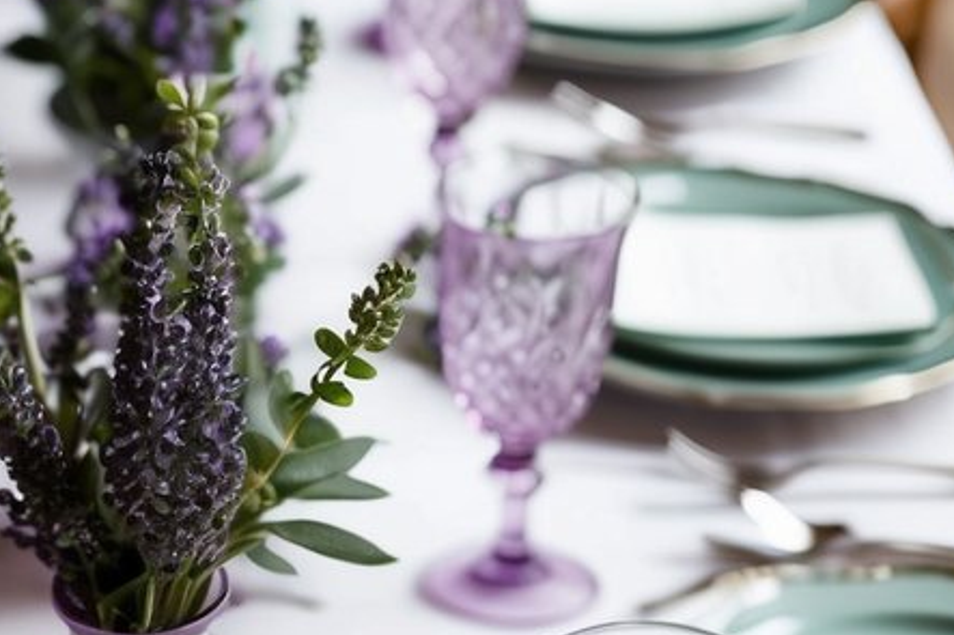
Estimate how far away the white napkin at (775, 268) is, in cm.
156.4
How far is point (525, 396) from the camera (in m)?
1.299
